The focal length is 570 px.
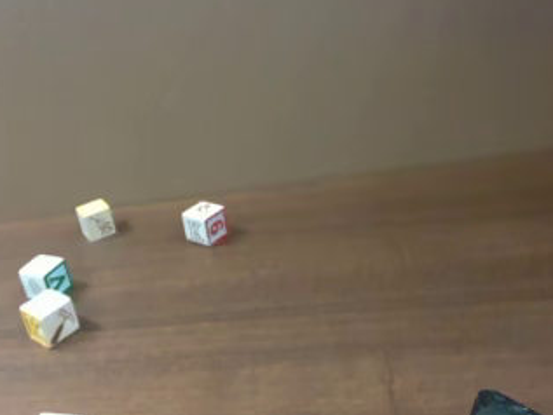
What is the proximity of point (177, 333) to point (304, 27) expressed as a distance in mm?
327

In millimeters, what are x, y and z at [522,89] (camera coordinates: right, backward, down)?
(243, -609, -119)

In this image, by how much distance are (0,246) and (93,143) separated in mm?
150

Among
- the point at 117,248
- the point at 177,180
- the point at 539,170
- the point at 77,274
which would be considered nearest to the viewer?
the point at 77,274

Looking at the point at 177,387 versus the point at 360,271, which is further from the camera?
the point at 360,271

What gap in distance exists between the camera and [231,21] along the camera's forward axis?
55.8 centimetres

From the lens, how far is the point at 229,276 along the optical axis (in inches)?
18.76

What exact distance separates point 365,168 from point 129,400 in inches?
14.82

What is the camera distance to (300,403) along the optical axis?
0.344 meters

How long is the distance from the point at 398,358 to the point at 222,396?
4.48 inches

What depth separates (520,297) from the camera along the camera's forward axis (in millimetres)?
414

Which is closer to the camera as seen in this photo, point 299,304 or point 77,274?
point 299,304

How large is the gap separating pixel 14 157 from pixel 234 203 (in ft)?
0.834

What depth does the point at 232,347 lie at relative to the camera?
0.393m

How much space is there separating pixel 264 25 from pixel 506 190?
27.7 cm

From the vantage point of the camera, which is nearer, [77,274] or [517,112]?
[77,274]

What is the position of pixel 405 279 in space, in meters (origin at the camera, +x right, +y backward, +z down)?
(0.095, -0.446, 0.055)

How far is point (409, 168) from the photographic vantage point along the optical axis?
0.627m

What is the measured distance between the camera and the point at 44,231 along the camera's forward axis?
0.598 metres

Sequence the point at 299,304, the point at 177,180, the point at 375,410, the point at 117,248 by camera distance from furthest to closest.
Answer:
the point at 177,180, the point at 117,248, the point at 299,304, the point at 375,410

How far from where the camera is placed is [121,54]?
1.851 ft

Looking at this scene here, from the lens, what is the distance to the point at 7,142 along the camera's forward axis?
0.595 m

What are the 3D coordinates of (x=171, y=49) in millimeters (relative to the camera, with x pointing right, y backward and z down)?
(-107, -565, -160)
